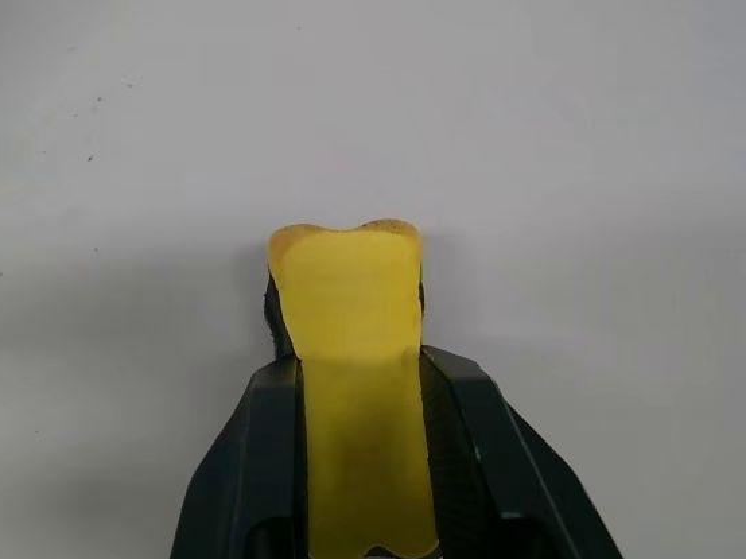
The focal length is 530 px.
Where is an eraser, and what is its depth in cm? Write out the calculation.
Pixel: (352, 391)
Opposite edges: (342, 229), (361, 558)
Span in pixels = √((361 − 342)² + (558 − 229)²) = 330 px
Physical span ≈ 5.9 cm
Depth = focal length × physical span / span in pixels = 530 × 5.9 / 330 = 9.5 cm
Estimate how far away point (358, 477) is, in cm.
9.1
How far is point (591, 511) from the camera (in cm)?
6.3
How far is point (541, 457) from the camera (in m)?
0.067
